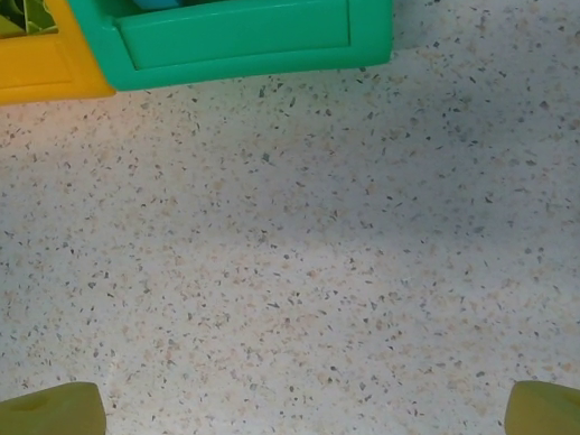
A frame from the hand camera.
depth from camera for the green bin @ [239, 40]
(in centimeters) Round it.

approx. 17 centimeters

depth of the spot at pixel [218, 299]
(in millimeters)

approx. 205 millimeters

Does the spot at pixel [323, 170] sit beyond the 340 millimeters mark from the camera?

no

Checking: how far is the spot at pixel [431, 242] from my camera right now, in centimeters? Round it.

approx. 18 centimeters

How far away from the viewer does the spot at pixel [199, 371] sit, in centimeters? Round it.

approx. 20 centimeters

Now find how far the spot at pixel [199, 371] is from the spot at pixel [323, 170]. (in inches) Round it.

approx. 4 inches

